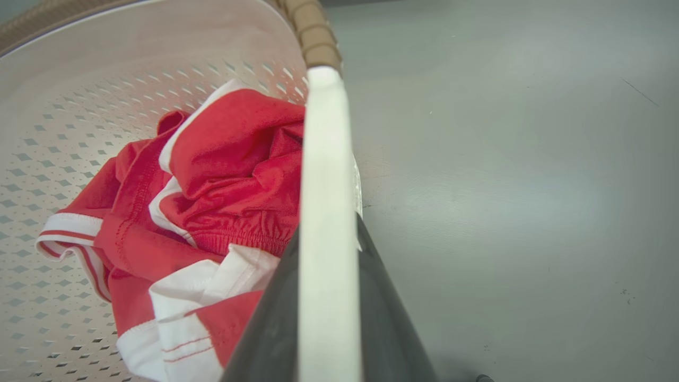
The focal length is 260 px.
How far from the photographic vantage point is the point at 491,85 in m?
0.35

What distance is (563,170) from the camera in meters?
0.32

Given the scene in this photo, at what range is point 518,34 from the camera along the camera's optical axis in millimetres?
341

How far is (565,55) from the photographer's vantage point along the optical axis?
1.062 feet

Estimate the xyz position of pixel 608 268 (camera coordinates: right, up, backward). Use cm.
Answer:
(30.6, -6.5, -28.7)

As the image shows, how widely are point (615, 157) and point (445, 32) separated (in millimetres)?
272

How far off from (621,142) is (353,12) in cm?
40.2

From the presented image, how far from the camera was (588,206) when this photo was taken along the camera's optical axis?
0.30 m

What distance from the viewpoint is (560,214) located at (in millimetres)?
307

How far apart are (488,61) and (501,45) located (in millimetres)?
28

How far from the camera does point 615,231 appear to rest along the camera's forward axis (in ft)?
0.96

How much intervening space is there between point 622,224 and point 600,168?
2.74 inches

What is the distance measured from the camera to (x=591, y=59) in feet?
1.03

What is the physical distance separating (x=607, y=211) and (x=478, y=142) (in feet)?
0.56

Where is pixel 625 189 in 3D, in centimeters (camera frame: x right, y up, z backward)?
(33.9, 2.7, -29.7)

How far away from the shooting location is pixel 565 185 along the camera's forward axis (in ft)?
1.03

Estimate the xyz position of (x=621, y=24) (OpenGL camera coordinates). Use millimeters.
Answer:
(357, 240, -305)

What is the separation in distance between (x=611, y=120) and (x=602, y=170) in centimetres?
6.4
